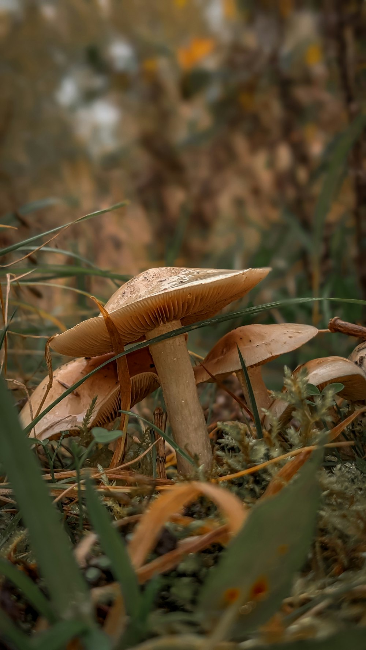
<question>How long is the mushroom cap at (159, 305) please?
A. 1.7 cm
B. 3.2 cm
C. 6.3 cm
D. 0.9 cm</question>
<answer>C. 6.3 cm</answer>
<question>Estimate the camera's range to the mushroom cap at (159, 305).
A. 3.3 cm
B. 15.4 cm
C. 7.1 cm
D. 33.4 cm</question>
<answer>B. 15.4 cm</answer>
